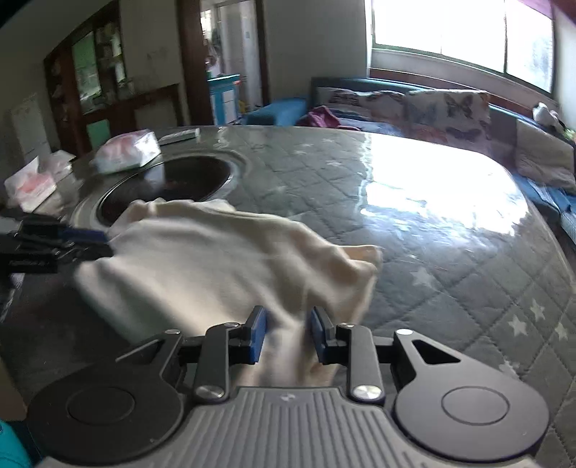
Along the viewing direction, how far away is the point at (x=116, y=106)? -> Estimated at 1849 mm.
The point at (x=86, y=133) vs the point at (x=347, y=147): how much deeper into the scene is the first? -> The point at (x=86, y=133) is farther by 2088 mm.
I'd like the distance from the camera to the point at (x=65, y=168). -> Depth: 527 mm.
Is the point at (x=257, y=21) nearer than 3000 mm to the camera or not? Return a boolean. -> true
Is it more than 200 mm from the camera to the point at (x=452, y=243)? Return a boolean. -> true
